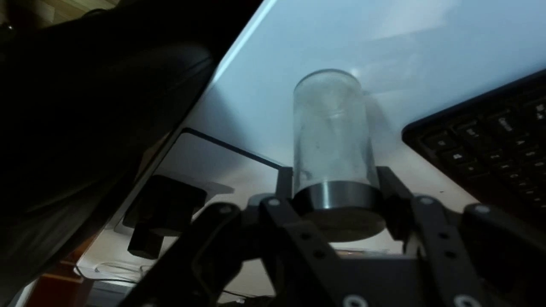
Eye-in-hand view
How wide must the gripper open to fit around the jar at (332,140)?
0.041 m.

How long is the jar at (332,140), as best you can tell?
0.101 m.

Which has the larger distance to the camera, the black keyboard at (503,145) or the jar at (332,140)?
The black keyboard.

